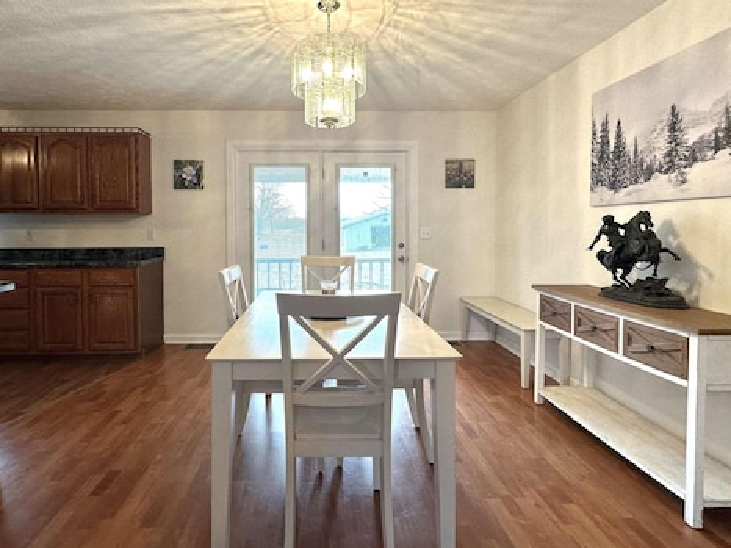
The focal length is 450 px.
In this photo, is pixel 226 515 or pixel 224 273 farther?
pixel 224 273

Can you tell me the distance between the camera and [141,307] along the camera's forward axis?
3940 mm

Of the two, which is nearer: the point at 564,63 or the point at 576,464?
the point at 576,464

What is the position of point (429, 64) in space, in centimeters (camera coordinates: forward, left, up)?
(320, -45, 151)

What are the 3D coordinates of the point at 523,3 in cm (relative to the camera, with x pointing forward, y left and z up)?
(233, -81, 141)

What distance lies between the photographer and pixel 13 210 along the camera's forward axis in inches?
153

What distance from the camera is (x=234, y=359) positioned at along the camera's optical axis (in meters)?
1.57

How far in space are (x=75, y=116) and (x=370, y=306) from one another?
421 cm

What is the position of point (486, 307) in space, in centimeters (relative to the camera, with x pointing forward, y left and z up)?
(422, -105, -28)

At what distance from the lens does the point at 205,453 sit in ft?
7.83

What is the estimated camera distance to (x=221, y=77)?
10.9 feet

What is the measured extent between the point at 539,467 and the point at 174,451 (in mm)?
1846

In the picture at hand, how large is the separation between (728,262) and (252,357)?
6.93 ft

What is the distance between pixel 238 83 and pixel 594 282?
117 inches

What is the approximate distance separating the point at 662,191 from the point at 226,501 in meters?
2.54

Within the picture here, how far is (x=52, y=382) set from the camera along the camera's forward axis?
3329 mm

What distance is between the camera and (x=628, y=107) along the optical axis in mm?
2711

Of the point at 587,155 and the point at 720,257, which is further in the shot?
the point at 587,155

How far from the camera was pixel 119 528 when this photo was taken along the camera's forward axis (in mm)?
1790

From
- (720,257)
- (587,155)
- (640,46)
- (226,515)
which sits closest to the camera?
(226,515)

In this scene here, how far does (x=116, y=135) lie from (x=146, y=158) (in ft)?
1.12

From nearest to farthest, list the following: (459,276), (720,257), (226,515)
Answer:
1. (226,515)
2. (720,257)
3. (459,276)

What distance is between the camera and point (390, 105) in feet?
13.9
